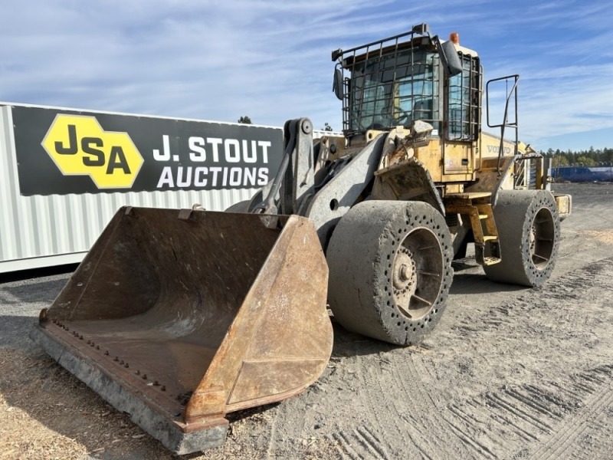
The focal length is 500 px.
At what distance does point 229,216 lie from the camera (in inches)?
144

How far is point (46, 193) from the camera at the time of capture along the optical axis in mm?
8102

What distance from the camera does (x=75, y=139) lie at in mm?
8383

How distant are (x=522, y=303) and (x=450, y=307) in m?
0.82

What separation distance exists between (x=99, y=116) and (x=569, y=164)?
64.4m

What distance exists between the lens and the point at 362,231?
396cm

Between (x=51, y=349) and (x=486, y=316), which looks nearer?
(x=51, y=349)

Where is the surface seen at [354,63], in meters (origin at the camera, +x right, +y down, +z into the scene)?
(0.59, -2.07, 6.24)

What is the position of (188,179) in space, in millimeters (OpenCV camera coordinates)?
(-2308, -985, 9859)

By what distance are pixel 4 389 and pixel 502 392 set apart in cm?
346

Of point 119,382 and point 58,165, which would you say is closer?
point 119,382

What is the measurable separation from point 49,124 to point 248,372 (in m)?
7.01

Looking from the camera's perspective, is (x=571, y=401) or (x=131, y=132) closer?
(x=571, y=401)

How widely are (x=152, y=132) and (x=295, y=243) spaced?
7121mm

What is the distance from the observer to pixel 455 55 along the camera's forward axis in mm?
4930

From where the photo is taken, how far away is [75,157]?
27.5 feet

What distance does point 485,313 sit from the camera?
5.27m

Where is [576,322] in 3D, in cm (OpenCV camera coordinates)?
(262, 90, 488)

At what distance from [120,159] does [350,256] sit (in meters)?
6.35

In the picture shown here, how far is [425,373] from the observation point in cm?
372

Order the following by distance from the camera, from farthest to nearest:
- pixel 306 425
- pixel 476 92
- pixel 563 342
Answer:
pixel 476 92, pixel 563 342, pixel 306 425

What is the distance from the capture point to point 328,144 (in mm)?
5676

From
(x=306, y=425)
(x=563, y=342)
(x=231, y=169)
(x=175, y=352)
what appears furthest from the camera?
(x=231, y=169)
